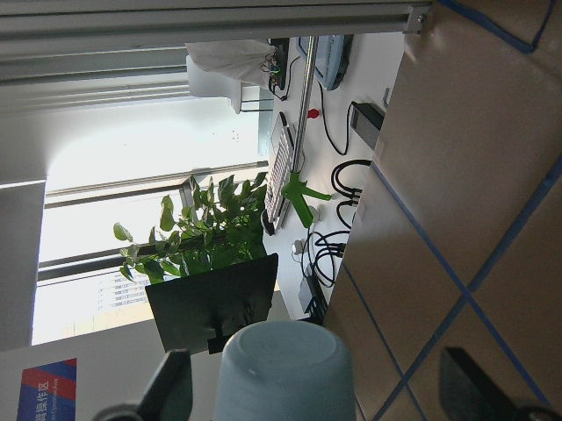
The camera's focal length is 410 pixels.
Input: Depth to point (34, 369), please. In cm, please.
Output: Roughly 233.4 cm
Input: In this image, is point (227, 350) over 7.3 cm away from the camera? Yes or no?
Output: Yes
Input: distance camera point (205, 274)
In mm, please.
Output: Roughly 935 mm
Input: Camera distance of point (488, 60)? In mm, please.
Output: Roughly 371 mm
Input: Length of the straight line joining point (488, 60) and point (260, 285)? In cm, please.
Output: Roughly 79.9 cm
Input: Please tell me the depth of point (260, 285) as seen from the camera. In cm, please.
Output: Roughly 105.6 cm
